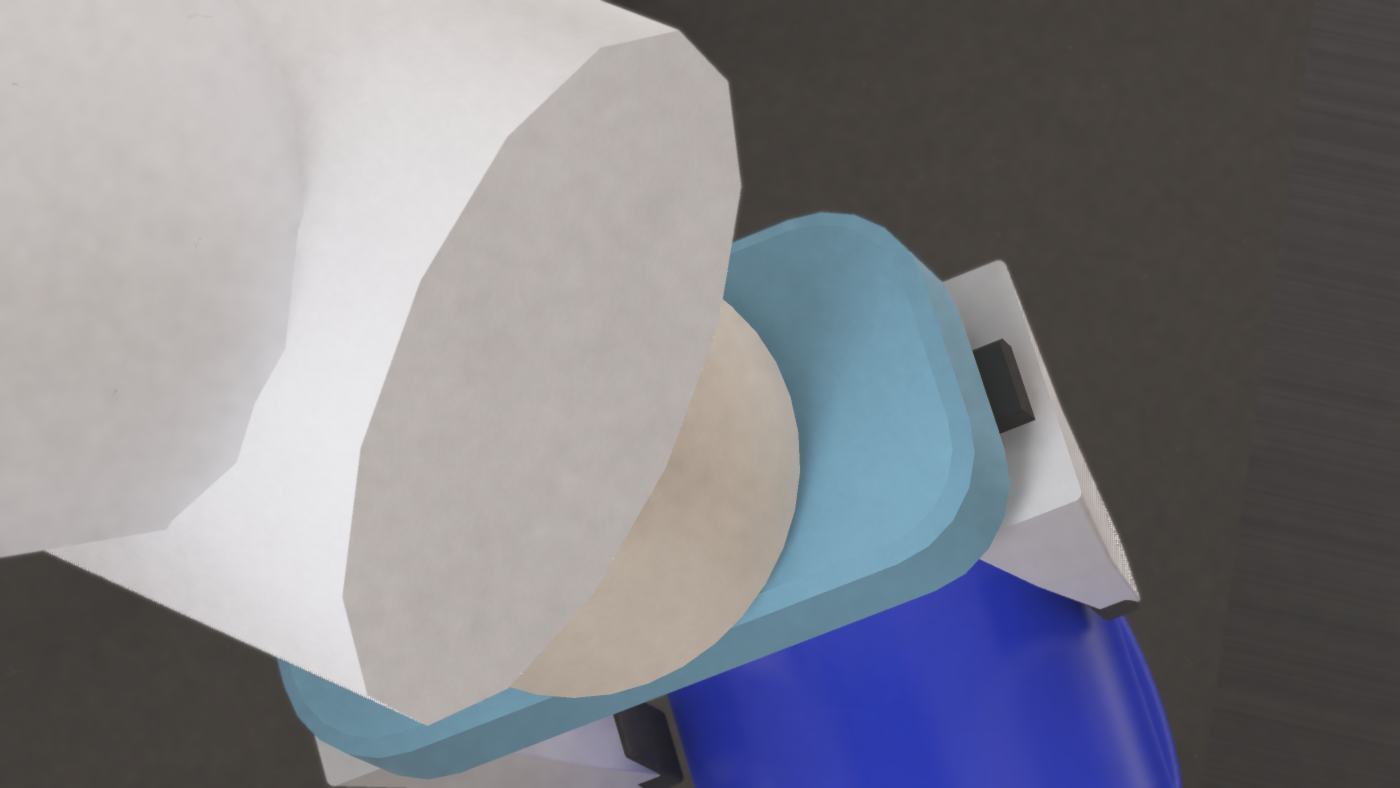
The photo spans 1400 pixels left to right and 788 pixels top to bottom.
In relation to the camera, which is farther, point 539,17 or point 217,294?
point 539,17

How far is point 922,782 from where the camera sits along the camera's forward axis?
0.77 m

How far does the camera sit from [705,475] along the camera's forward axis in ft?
2.06

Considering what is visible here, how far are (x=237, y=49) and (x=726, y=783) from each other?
0.31m

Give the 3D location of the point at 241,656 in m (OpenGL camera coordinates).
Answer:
(-0.228, -0.131, -2.311)

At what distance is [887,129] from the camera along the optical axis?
8.723ft

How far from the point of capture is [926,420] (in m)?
0.66

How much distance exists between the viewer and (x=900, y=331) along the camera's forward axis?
2.182 feet

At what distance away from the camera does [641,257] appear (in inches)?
21.60

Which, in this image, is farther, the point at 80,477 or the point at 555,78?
the point at 555,78

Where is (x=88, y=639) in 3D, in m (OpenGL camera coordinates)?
(-0.305, -0.123, -2.317)

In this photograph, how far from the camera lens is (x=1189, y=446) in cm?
245.6

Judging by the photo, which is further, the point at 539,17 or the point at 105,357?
the point at 539,17

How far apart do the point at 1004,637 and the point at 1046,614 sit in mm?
11

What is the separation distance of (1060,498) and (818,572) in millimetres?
44

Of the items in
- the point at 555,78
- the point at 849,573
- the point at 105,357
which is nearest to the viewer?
the point at 105,357

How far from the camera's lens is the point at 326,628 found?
51.9 centimetres

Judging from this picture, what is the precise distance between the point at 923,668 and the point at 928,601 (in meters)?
0.01

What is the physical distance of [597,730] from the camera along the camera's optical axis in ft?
2.56

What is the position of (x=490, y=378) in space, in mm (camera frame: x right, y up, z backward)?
(-24, 2, -524)

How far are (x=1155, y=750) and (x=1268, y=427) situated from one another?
3.967 ft

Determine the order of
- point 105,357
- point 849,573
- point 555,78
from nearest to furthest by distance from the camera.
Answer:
point 105,357
point 555,78
point 849,573

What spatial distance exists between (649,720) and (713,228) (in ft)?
0.84
